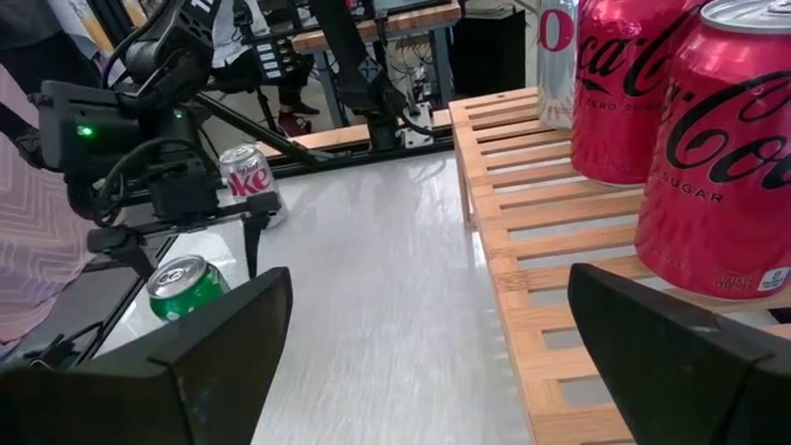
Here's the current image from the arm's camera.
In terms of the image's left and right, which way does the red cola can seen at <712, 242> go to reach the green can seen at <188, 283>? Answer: Left
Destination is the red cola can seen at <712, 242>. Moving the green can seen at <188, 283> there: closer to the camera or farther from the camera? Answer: Closer
